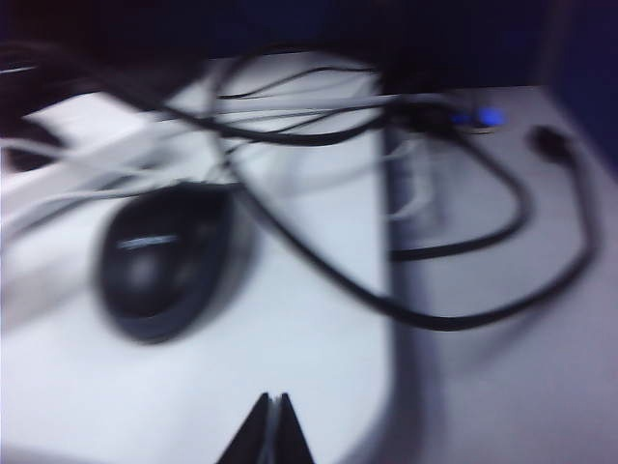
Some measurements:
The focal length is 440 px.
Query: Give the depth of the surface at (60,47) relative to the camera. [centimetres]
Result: Roughly 42.9 cm.
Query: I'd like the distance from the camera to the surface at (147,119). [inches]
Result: The surface at (147,119) sits about 11.9 in away.
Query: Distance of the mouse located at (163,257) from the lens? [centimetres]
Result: Somewhere near 18.7 cm.
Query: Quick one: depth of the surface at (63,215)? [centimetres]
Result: Estimated at 27.5 cm.
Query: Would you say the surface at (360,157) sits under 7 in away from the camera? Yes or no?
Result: No
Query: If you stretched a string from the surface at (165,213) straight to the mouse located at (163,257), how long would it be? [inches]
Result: roughly 1.0 in
